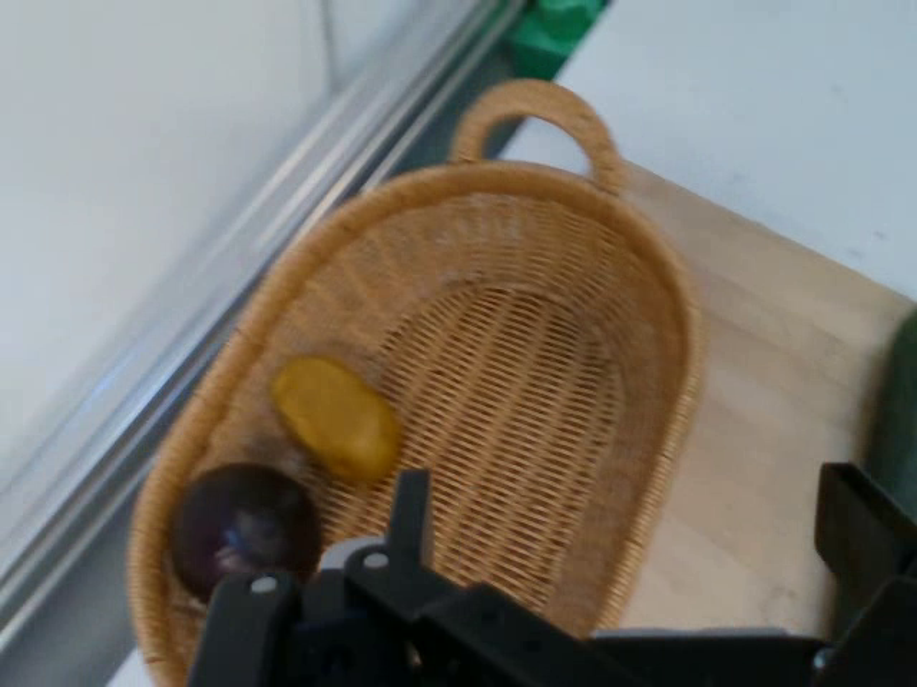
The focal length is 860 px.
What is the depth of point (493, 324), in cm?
55.3
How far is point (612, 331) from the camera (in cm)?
52.5
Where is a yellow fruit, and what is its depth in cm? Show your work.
Location: (346, 422)
Edges: (288, 363), (390, 470)
Size in pixels = sqrt((390 - 288)^2 + (470 - 363)^2) = 148 px
Physical size ≈ 8.8 cm
Distance from the camera = focal length * physical size / size in pixels = 860 * 8.8 / 148 = 51.1 cm
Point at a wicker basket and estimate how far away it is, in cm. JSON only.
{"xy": [520, 314], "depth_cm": 55.1}
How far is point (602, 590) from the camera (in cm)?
43.8
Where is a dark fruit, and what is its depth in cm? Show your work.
Location: (247, 518)
Edges: (171, 543), (315, 510)
Size in pixels = sqrt((315 - 171)^2 + (543 - 510)^2) = 148 px
Physical size ≈ 7.5 cm
Distance from the camera = focal length * physical size / size in pixels = 860 * 7.5 / 148 = 43.6 cm
